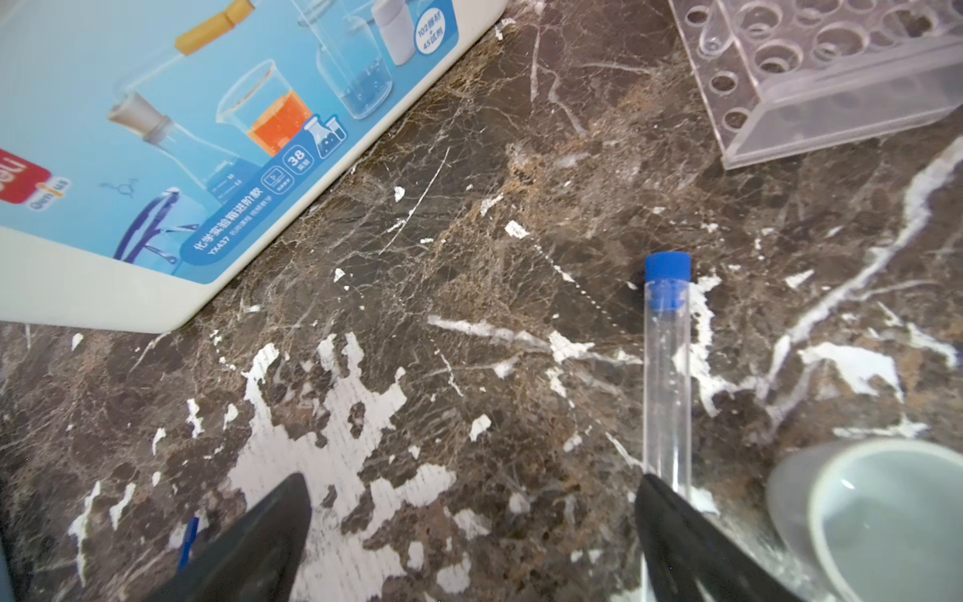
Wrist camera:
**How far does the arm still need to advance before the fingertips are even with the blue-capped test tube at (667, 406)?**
Approximately 36 millimeters

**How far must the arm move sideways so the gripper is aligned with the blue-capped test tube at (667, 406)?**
77 millimeters to the right

